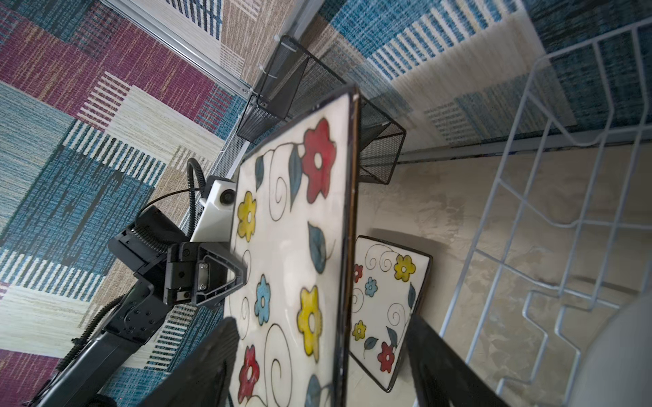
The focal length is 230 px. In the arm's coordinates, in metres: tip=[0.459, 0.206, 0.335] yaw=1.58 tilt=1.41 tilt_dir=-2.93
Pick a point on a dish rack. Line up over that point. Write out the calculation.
Dish rack: pixel (555, 291)
Where the gripper would land: below the picture
Error right in the picture ≈ 0.052 m
Error up in the picture ≈ 0.106 m
Picture right, in the arm's axes = (cos(yaw), sin(yaw)) = (cos(1.58), sin(1.58)) = (-0.009, 1.000)
Picture up, in the arm's axes = (-sin(yaw), cos(yaw)) = (-1.000, -0.009)
Move = error right × picture right + error up × picture up = 0.052 × (-0.009, 1.000) + 0.106 × (-1.000, -0.009) = (-0.106, 0.051) m
Target = tip + move = (0.459, 0.206) + (-0.106, 0.051) = (0.353, 0.257) m
Distance to move = √((-0.106)² + 0.051²) = 0.118 m
Lined up before moving (within 0.02 m)? 0.118 ≥ 0.02, so no
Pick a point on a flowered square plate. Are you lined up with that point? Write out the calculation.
Flowered square plate: pixel (390, 269)
Where the gripper would land: below the picture
Error right in the picture ≈ -0.142 m
Error up in the picture ≈ 0.218 m
Picture right, in the arm's axes = (cos(yaw), sin(yaw)) = (cos(1.58), sin(1.58)) = (-0.009, 1.000)
Picture up, in the arm's axes = (-sin(yaw), cos(yaw)) = (-1.000, -0.009)
Move = error right × picture right + error up × picture up = -0.142 × (-0.009, 1.000) + 0.218 × (-1.000, -0.009) = (-0.217, -0.144) m
Target = tip + move = (0.459, 0.206) + (-0.217, -0.144) = (0.242, 0.062) m
Distance to move = √((-0.217)² + (-0.144)²) = 0.260 m
Lined up (within 0.02 m)? 0.260 ≥ 0.02, so no
